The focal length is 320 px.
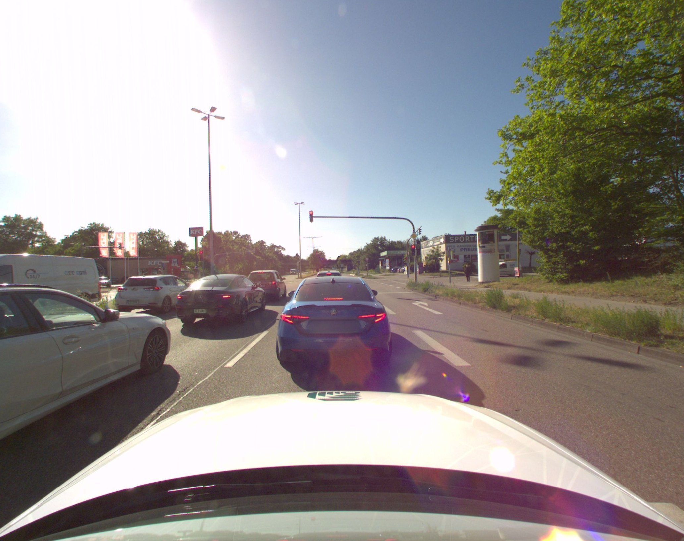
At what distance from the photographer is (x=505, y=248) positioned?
56.0 metres

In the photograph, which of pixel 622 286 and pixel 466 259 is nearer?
pixel 622 286

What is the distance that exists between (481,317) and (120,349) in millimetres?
9583

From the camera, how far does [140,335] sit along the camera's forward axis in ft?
14.6

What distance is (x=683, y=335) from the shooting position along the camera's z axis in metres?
6.08

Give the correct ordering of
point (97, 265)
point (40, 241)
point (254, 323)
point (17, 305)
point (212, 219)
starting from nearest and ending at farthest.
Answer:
point (17, 305)
point (254, 323)
point (97, 265)
point (212, 219)
point (40, 241)

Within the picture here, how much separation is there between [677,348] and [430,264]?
50.4m

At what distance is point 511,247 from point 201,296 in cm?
5775

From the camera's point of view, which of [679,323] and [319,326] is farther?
[679,323]

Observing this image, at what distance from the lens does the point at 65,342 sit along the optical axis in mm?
3178

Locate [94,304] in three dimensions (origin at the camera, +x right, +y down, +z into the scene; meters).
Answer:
(-2.98, 0.41, 3.74)

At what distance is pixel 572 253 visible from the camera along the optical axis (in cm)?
1490

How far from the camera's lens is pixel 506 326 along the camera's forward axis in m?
8.78

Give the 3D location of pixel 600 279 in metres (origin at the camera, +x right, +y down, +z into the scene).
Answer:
(11.06, 0.37, 14.32)

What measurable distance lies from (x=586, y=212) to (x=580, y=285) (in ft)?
10.1

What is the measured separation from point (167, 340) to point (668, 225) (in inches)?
611

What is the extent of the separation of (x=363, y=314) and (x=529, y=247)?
49.6 ft

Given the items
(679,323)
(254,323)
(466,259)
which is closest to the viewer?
(679,323)

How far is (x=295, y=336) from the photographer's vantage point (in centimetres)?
466

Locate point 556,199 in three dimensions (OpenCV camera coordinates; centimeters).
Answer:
(1110, -365, 1722)

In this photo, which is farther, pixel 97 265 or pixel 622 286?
pixel 97 265

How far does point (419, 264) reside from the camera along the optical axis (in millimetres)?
55956

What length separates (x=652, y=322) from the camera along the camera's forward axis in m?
6.38
